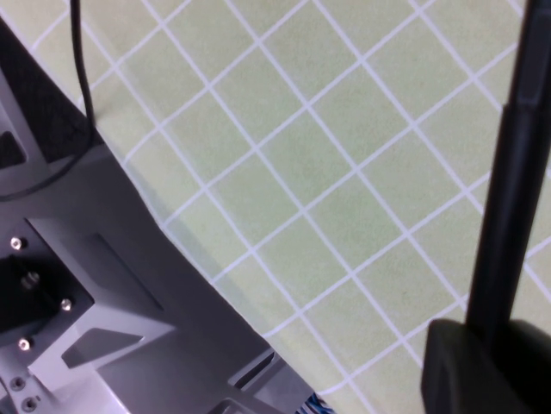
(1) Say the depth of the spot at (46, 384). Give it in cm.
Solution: 38.7
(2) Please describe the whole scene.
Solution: A pale green surface marked with a white grid fills most of the view. Grey mechanical parts with screws and a thin black cable are on the left side. A long black rod-like part runs down the right side to a dark, blurry piece at the bottom corner.
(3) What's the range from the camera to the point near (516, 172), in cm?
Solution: 8.8
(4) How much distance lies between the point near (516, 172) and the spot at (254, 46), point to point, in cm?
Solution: 22.2
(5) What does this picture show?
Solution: It shows a pale green surface with a grid of white lines, with grey and black machine parts at the lower left and a long black rod-like part on the right.
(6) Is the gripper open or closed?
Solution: It's not possible to tell from this view whether the gripper is open or closed.
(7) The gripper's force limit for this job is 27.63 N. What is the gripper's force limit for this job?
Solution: The force limit is 27.63 N.
